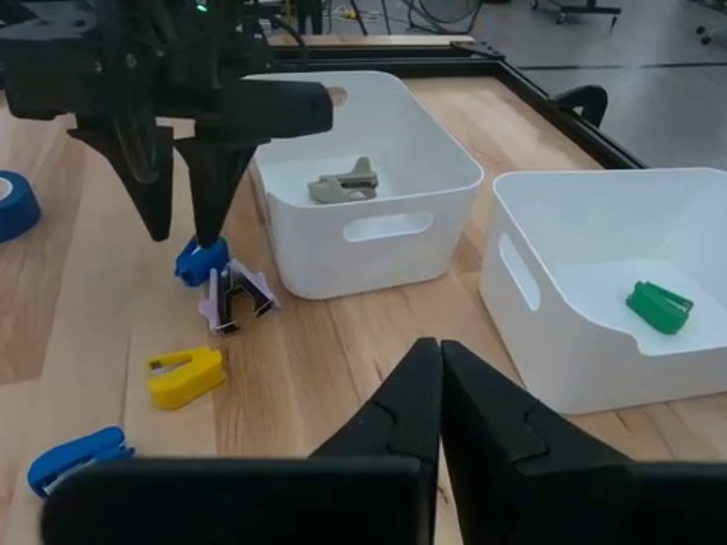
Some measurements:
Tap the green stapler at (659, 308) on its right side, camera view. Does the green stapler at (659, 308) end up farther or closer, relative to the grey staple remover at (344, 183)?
closer
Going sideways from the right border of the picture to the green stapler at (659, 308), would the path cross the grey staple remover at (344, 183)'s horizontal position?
no
